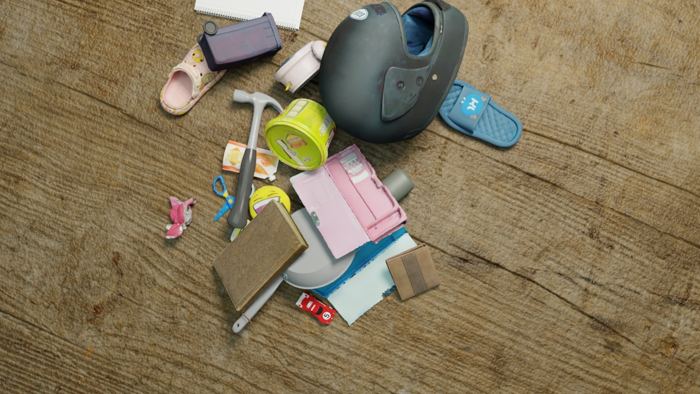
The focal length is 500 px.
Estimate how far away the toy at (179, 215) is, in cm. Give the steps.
Edges: (173, 196), (169, 239)
Real size ~ 9.7 cm
Size in the image = sqrt((173 - 169)**2 + (239 - 196)**2) = 43 px
Depth = focal length * real size / size in the image = 500 * 9.7 / 43 = 112.8 cm
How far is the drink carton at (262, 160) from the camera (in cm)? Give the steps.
Edges: (223, 154), (277, 167)
Real size ~ 12.7 cm
Size in the image = sqrt((277 - 223)**2 + (167 - 154)**2) = 56 px
Depth = focal length * real size / size in the image = 500 * 12.7 / 56 = 113.4 cm
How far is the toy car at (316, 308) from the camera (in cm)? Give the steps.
Edges: (299, 297), (332, 319)
Real size ~ 9.1 cm
Size in the image = sqrt((332 - 299)**2 + (319 - 297)**2) = 40 px
Depth = focal length * real size / size in the image = 500 * 9.1 / 40 = 113.8 cm
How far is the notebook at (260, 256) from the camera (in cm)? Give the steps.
Edges: (294, 221), (228, 294)
Real size ~ 21.1 cm
Size in the image = sqrt((294 - 228)**2 + (294 - 221)**2) = 98 px
Depth = focal length * real size / size in the image = 500 * 21.1 / 98 = 107.7 cm
